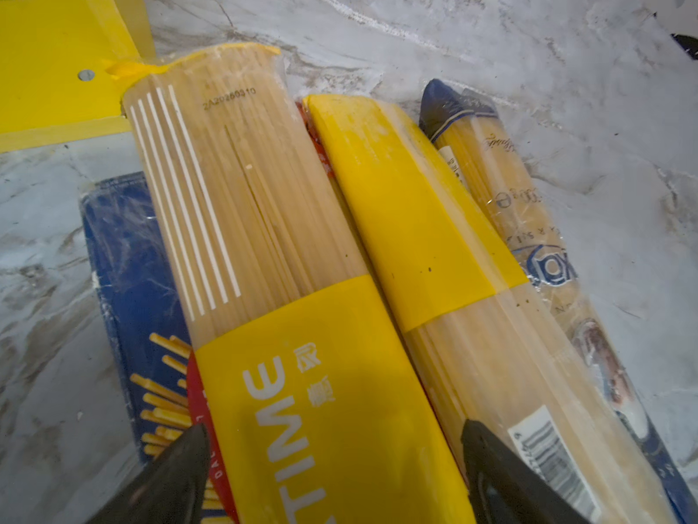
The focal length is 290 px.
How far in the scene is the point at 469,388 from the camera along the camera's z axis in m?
0.125

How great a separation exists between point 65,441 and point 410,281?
0.593 ft

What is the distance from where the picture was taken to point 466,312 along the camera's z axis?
0.448 feet

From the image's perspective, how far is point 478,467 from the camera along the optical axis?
3.28 inches

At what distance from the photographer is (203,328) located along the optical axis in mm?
114

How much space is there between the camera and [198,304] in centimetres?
11.6

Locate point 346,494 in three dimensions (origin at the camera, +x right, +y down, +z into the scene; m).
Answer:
(-0.001, 0.074, 0.098)

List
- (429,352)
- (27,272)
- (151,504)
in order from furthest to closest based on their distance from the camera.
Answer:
(27,272) > (429,352) > (151,504)

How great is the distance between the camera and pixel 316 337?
0.113 m

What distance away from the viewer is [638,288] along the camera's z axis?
0.718 ft

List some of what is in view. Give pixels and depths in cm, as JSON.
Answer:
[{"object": "yellow-banded bag", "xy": [414, 217], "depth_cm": 15.5}, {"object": "yellow TIME bag", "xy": [288, 253], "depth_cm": 12.4}, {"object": "dark blue box", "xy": [128, 273], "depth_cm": 13.4}, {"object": "blue-printed bag", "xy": [528, 227], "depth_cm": 17.6}]

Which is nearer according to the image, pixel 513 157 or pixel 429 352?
pixel 429 352

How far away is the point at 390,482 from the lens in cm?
10.1

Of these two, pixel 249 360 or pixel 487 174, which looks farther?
pixel 487 174

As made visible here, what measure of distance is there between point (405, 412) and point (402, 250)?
0.069 m

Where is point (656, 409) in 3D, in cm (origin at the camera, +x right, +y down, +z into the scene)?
(19.4, 8.7, 18.9)

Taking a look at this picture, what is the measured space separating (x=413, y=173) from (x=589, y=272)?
155 mm

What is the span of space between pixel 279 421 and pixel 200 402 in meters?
0.044
